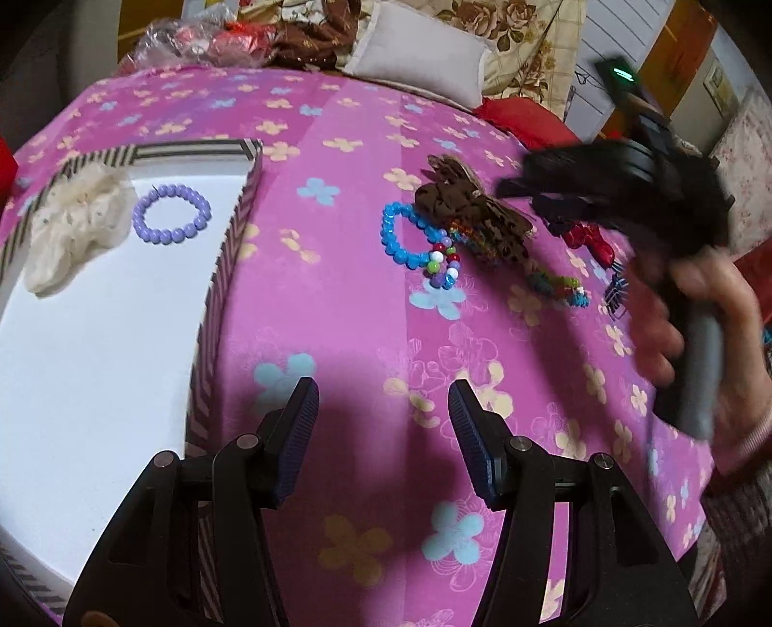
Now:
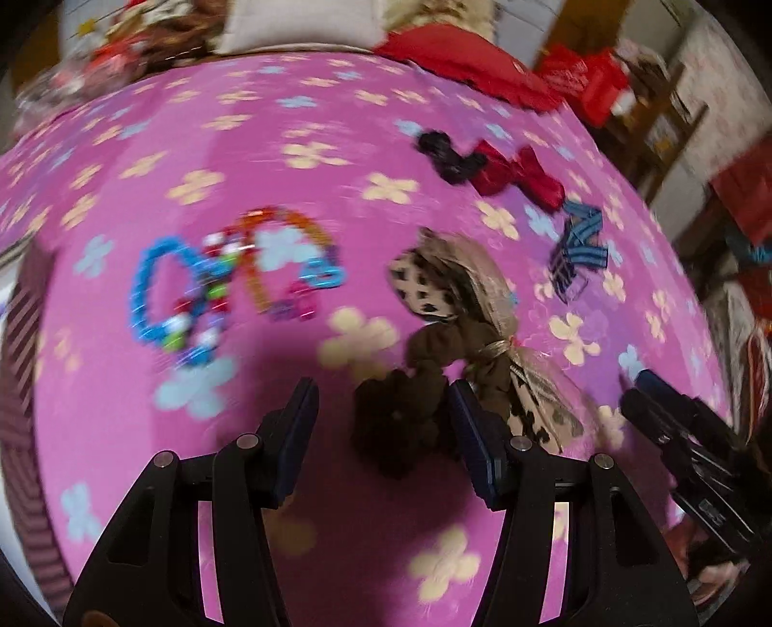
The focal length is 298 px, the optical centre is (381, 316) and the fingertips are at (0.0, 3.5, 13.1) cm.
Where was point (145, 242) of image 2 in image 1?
[377, 200]
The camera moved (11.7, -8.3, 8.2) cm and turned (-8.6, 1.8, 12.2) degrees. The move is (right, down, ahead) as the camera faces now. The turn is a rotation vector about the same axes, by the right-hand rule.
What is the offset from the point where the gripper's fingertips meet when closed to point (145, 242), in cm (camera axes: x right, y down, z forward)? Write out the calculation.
In image 1: (377, 200)
Lens distortion: too large to triangulate
Estimated depth ≈ 14.5 cm
Right of the camera ≈ -15.4 cm
Down from the camera ≈ -4.8 cm
From the fingertips = (right, down, depth) − fingertips = (-15.4, -4.8, 14.5) − (0.0, 3.5, 13.1) = (-15.4, -8.3, 1.4) cm
Between the fingers? no
